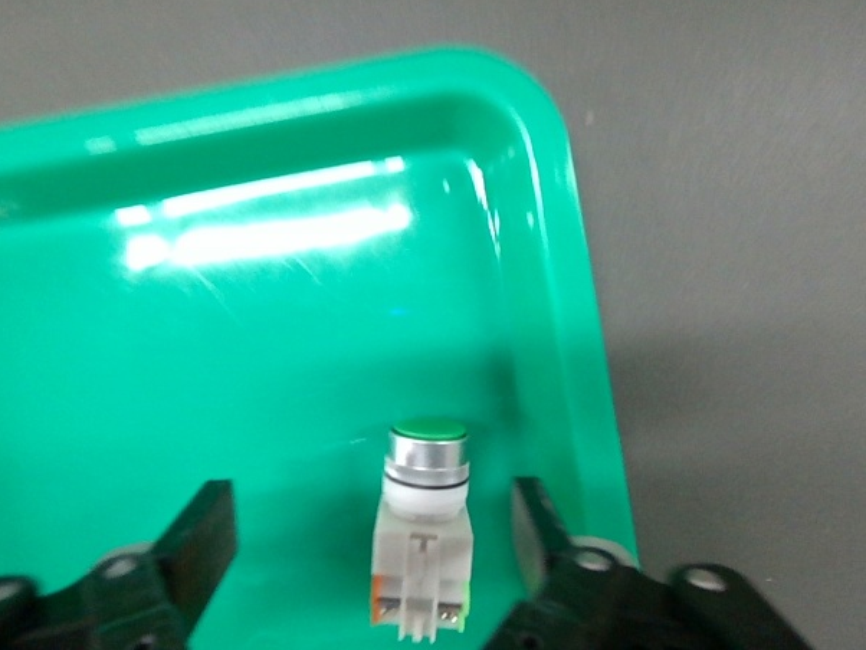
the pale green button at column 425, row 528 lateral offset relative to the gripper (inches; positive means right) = 0.6
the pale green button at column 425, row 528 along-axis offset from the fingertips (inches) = 0.3
